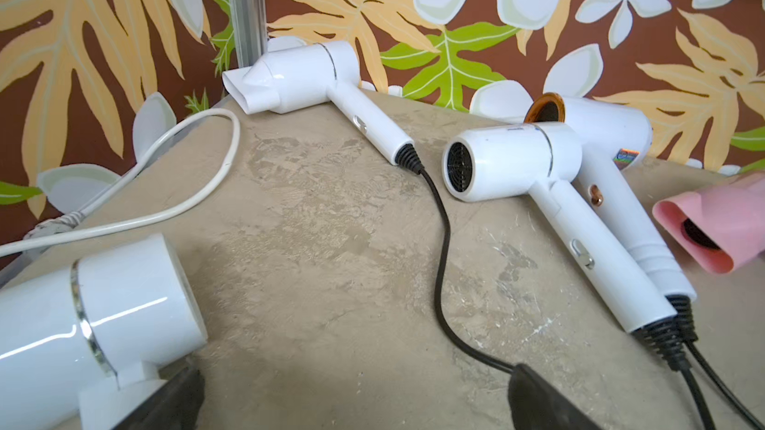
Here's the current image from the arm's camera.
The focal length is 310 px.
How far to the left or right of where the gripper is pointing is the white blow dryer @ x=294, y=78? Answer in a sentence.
Compared with the fingertips, the white blow dryer @ x=294, y=78 sits off to the side by 2.9 in to the left.
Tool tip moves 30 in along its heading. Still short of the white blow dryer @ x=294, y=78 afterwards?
No
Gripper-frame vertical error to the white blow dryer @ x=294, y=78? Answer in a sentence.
For the arm to point straight at the white blow dryer @ x=294, y=78, its up/down shift in the gripper's own frame is 2.0 in up.
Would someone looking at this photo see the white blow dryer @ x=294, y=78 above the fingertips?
Yes.
